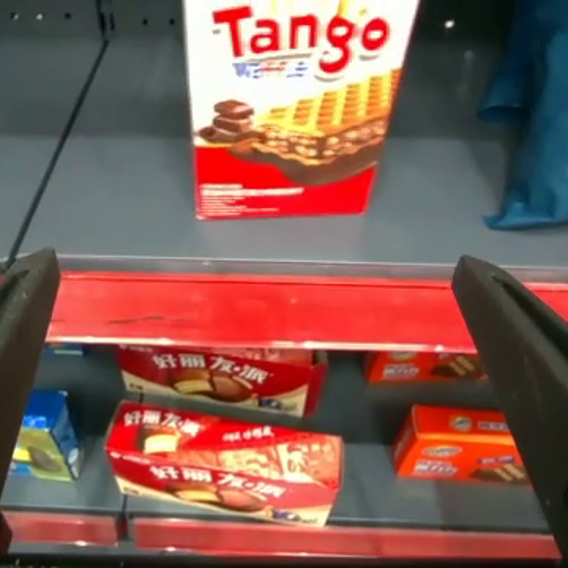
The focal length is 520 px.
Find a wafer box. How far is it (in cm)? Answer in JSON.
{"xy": [297, 103], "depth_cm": 25.8}
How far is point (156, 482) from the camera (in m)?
0.583
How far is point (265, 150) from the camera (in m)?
0.278
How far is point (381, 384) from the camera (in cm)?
70.9
